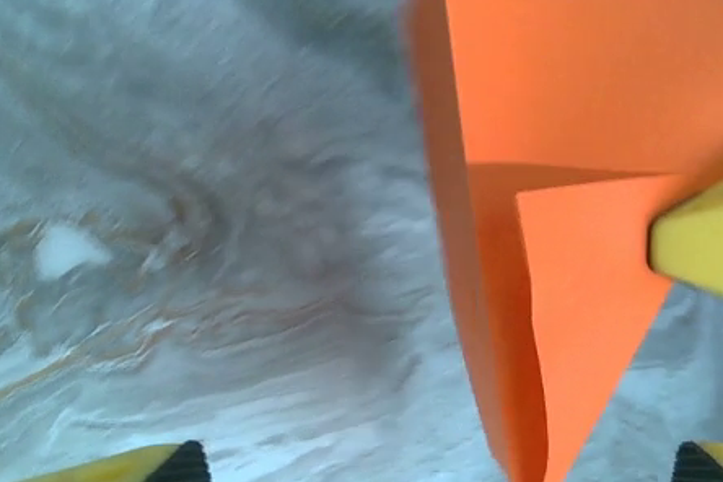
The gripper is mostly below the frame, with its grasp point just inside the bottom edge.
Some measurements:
With the gripper as reference, the orange paper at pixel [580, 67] sits to the right.
Relative to where the jaws point in the wrist view, the orange paper is 1.4 inches up.
Counting only the direction the gripper points, the orange paper is ahead of the jaw tips by 5.0 inches.
